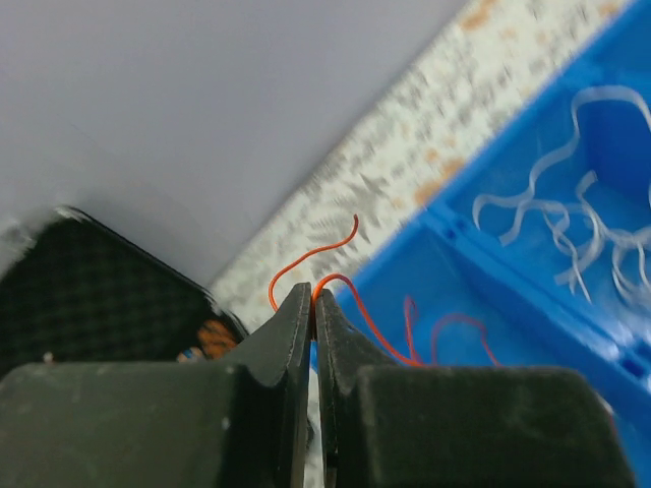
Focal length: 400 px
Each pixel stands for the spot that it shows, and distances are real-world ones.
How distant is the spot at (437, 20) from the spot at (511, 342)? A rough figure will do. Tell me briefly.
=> Around 473 millimetres, point to point.
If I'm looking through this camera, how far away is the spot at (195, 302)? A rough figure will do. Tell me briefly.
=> Its depth is about 509 millimetres.
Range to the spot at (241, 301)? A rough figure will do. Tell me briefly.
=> About 545 millimetres.
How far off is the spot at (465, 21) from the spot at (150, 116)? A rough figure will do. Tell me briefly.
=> They're about 455 millimetres apart.
